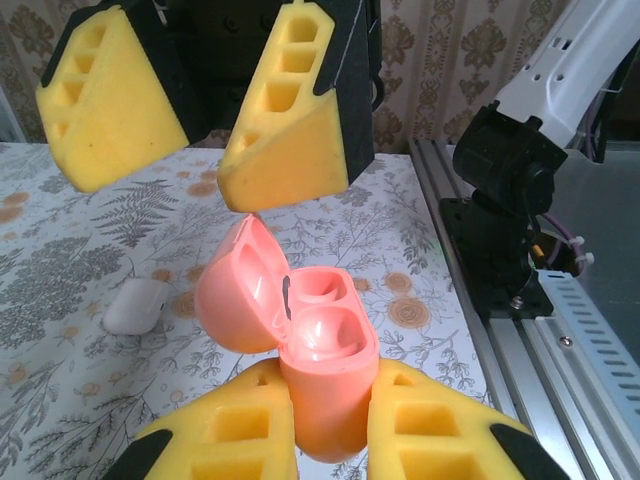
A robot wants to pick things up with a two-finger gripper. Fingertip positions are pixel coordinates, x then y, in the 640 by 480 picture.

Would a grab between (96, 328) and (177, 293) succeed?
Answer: Yes

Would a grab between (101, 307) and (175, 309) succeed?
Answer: Yes

